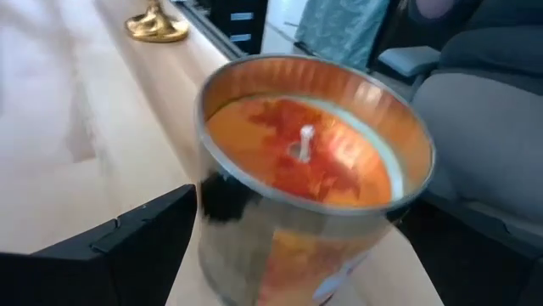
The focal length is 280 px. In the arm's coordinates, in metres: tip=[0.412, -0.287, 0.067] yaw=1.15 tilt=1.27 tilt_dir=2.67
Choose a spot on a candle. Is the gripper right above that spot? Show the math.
Candle: pixel (312, 173)
Going straight down, the gripper lands at: (298, 203)
Error right in the picture ≈ 0.003 m
Error up in the picture ≈ 0.007 m
Picture right, in the arm's axes = (cos(yaw), sin(yaw)) = (cos(1.15), sin(1.15)) = (0.408, 0.913)
Picture up, in the arm's axes = (-sin(yaw), cos(yaw)) = (-0.913, 0.408)
Move = error right × picture right + error up × picture up = 0.003 × (0.408, 0.913) + 0.007 × (-0.913, 0.408) = (-0.005, 0.006) m
New position = tip + move = (0.412, -0.287) + (-0.005, 0.006) = (0.407, -0.281) m
Distance to move = √((-0.005)² + 0.006²) = 0.008 m
Lined up (within 0.02 m)? 0.008 < 0.02, so yes
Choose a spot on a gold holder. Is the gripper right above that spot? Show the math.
Gold holder: pixel (158, 25)
Going straight down, the gripper lands at: (298, 203)
Error right in the picture ≈ -0.136 m
Error up in the picture ≈ 0.242 m
Picture right, in the arm's axes = (cos(yaw), sin(yaw)) = (cos(1.15), sin(1.15)) = (0.408, 0.913)
Picture up, in the arm's axes = (-sin(yaw), cos(yaw)) = (-0.913, 0.408)
Move = error right × picture right + error up × picture up = -0.136 × (0.408, 0.913) + 0.242 × (-0.913, 0.408) = (-0.276, -0.025) m
New position = tip + move = (0.412, -0.287) + (-0.276, -0.025) = (0.136, -0.312) m
Distance to move = √((-0.276)² + (-0.025)²) = 0.277 m
Lined up (within 0.02 m)? 0.277 ≥ 0.02, so no
